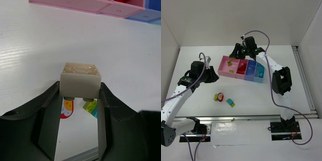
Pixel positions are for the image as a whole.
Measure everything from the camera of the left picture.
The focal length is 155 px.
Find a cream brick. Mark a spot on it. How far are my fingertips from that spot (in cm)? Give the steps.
Where the fingertips would meet: pixel (77, 85), depth ≈ 14.9 cm
Cream brick: pixel (80, 79), depth ≈ 12.1 cm
Forward = object depth - fingertip depth = 12.1 - 14.9 = -2.8 cm
Right of the fingertips ≈ 0.3 cm
Down from the fingertips ≈ -0.7 cm
Distance = √(forward² + right² + down²) = √((-2.8)² + 0.3² + (-0.7)²) = 2.9 cm
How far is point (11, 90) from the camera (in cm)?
30.1
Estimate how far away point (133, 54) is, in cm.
39.4
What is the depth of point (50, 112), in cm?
9.7
